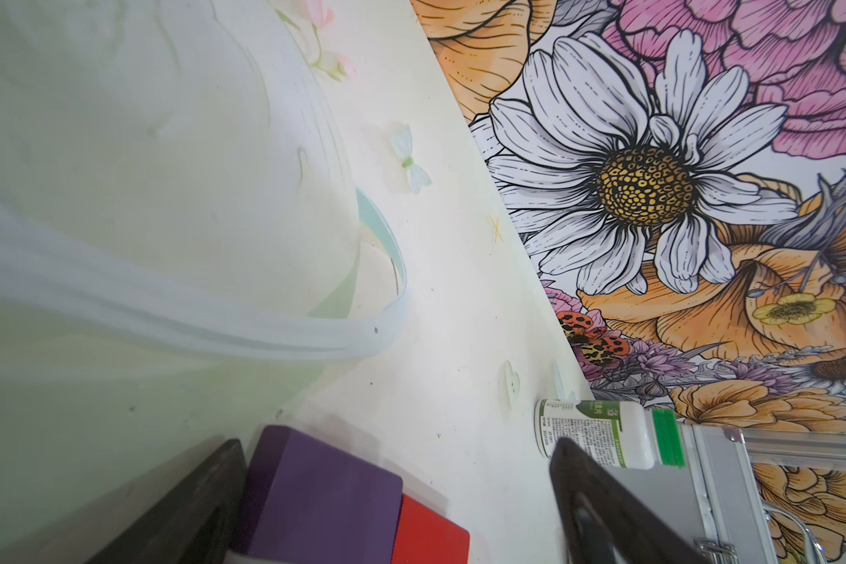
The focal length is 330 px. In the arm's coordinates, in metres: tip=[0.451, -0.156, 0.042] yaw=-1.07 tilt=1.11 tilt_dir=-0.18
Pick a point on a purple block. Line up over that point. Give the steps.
Purple block: at (318, 493)
Spot straight below the gripper: (341, 449)
Error right in the image ≈ -0.009 m
Error up in the image ≈ -0.010 m
Image right, in the arm's axes = (cos(yaw), sin(yaw)) = (cos(-1.07), sin(-1.07)) = (0.480, -0.877)
Image up, in the arm's axes = (-sin(yaw), cos(yaw)) = (0.877, 0.480)
Move = error right * image right + error up * image up = -0.009 * (0.480, -0.877) + (-0.010) * (0.877, 0.480) = (-0.013, 0.003) m
Goal = tip + move = (0.451, -0.156) + (-0.013, 0.003) = (0.438, -0.153) m
Length of the move = sqrt((-0.013)^2 + 0.003^2) = 0.013 m
Lined up before moving (within 0.02 m)? 0.013 < 0.02, so yes
